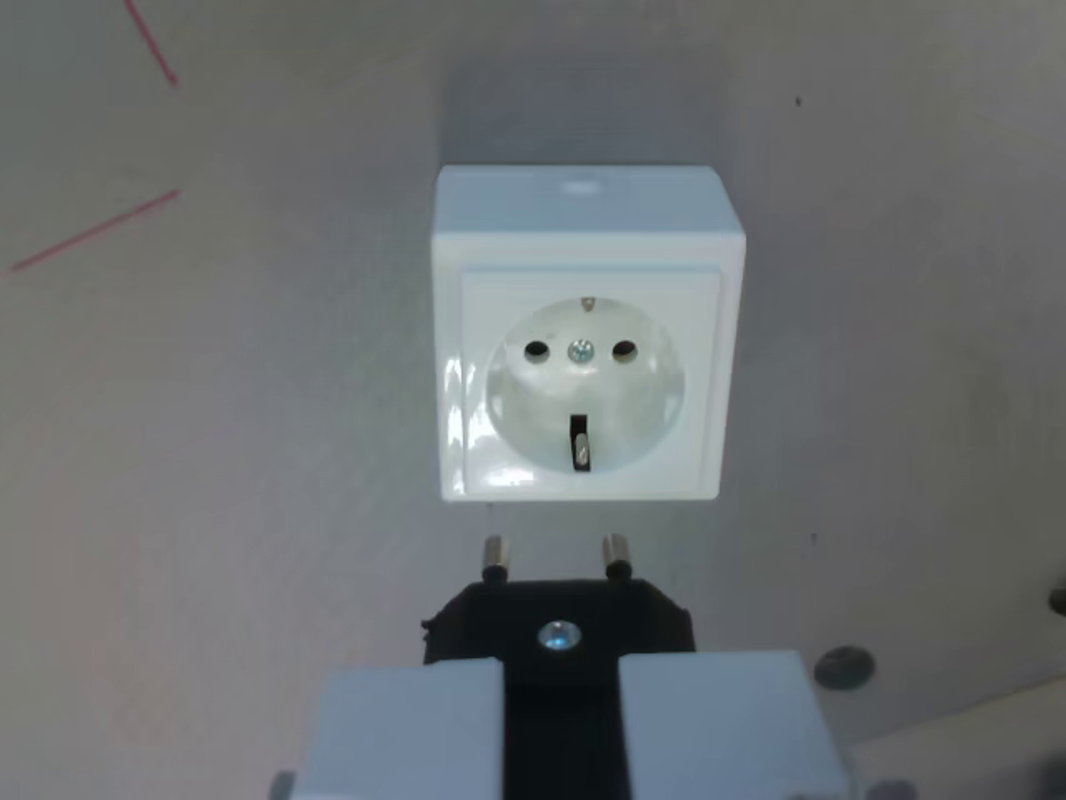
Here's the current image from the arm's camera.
To grasp the white square socket at (587, 282), the gripper must open about six centimetres.
From the lens, the white square socket at (587, 282) is about nineteen centimetres away.
